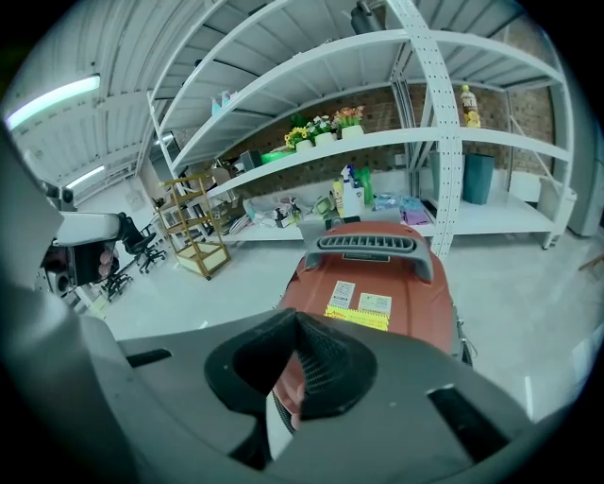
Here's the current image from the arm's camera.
What depth does the camera see pixel (188, 265) at (cm)? Answer in JSON. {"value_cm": 117.8}
Locate a grey vented handle and estimate the distance from the camera (cm). Answer in JSON. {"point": [374, 247], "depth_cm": 12.7}
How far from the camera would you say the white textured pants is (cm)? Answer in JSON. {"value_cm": null}
